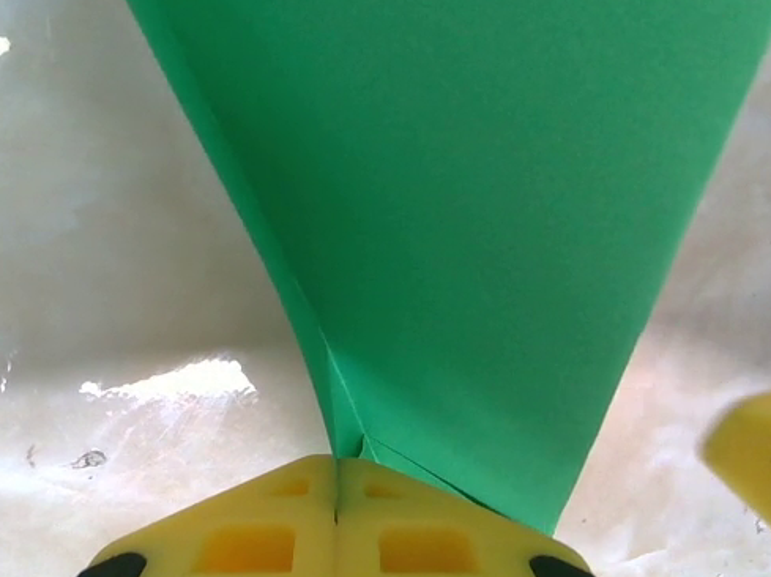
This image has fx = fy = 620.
The green paper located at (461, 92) lies roughly seven centimetres from the fingertips.
